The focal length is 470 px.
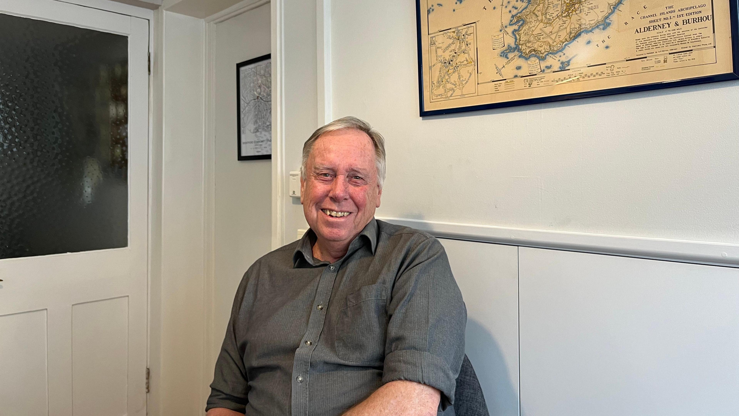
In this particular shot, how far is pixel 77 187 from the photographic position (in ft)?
7.27

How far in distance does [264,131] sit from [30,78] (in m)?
1.02

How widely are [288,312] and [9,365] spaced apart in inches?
62.9

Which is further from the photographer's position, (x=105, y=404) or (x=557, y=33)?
(x=105, y=404)

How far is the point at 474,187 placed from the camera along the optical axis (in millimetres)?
1345

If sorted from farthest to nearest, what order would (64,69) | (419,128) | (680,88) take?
1. (64,69)
2. (419,128)
3. (680,88)

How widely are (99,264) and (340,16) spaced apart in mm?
1652

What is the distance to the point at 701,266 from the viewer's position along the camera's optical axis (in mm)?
994

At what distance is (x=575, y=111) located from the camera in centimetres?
116

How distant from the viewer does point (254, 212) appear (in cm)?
232

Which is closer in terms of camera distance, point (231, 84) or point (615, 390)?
point (615, 390)

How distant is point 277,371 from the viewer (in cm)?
122

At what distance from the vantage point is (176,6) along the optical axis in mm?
2346

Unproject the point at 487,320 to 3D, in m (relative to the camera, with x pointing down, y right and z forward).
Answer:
(0.31, 0.33, 1.32)

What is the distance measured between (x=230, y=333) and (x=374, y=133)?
73 centimetres

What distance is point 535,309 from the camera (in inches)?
48.3

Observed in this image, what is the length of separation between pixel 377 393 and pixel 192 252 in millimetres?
1802

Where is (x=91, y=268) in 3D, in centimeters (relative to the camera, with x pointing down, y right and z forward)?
(29, -133, 228)

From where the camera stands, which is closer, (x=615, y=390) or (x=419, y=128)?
(x=615, y=390)

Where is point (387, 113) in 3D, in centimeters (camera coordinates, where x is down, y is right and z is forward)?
(-31, 6, 156)

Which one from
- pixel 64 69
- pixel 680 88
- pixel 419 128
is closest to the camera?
pixel 680 88

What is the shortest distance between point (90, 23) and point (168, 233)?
3.49 feet

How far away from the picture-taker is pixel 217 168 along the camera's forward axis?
2537 mm
